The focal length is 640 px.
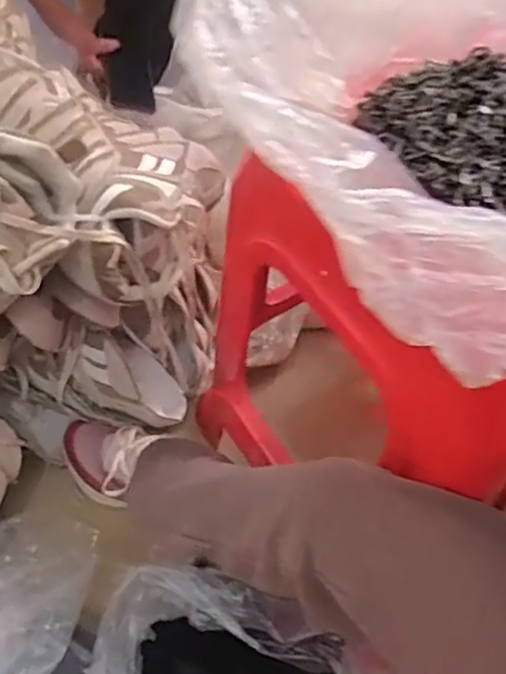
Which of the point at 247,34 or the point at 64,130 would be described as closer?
the point at 247,34

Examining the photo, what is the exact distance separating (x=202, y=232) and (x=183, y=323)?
0.20 m

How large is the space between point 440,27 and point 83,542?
54.3 centimetres

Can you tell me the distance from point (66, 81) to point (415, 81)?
0.49 metres

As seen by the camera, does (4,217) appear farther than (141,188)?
No

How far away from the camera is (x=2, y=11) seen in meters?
0.74

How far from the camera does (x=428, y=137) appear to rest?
42.5 cm

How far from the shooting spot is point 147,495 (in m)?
0.66

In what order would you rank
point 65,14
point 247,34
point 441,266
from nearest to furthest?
point 441,266, point 247,34, point 65,14

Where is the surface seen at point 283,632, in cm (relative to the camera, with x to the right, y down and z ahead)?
(2.9, 28.1, 60.1)

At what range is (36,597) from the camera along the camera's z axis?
60.3 cm

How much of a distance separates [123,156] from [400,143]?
1.008 ft

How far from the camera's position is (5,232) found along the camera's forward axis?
1.738 feet

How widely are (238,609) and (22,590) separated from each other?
8.19 inches

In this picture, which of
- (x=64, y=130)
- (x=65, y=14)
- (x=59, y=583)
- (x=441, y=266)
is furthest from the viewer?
(x=65, y=14)

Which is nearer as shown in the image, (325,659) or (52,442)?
(325,659)

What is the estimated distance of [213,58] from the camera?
0.31 meters

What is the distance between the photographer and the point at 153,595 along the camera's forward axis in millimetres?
635

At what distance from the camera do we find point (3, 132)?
527 mm

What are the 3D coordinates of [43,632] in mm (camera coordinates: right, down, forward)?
(-189, 266, 566)

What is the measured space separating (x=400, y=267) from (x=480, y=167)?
6.64 inches

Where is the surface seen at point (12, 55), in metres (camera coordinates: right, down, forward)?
(-0.263, -0.307, 0.701)

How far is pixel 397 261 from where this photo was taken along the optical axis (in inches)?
11.36
